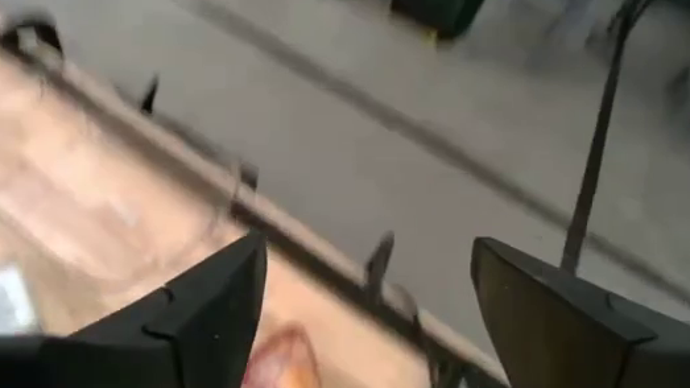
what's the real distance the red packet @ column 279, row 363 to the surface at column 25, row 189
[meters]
roughly 0.34 metres
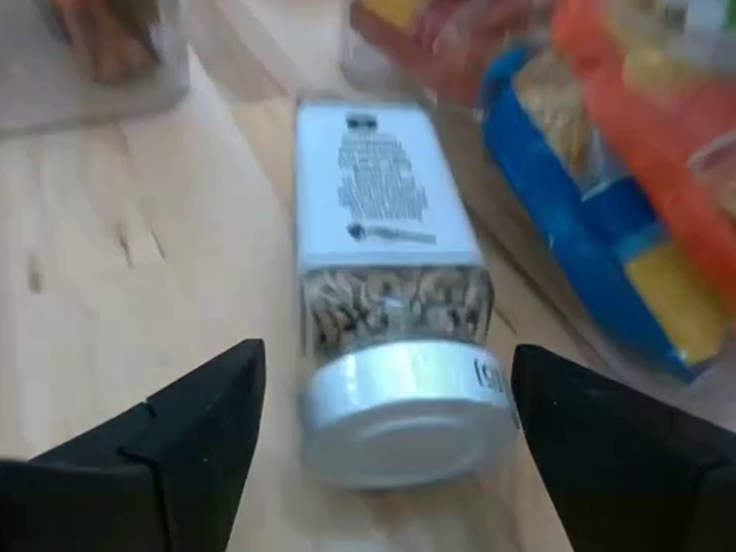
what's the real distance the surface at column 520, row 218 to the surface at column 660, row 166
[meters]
roughly 0.06 metres
